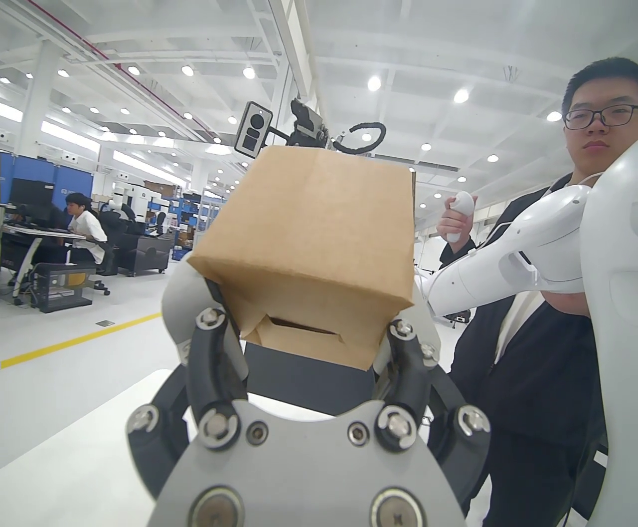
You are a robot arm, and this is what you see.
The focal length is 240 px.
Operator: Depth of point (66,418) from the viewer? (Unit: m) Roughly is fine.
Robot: 1.10 m
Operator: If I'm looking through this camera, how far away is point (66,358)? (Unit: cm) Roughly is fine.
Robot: 157 cm
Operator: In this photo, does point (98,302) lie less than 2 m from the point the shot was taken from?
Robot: no
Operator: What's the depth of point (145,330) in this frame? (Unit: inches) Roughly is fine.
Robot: 89 in
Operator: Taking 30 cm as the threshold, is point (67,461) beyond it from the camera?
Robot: yes
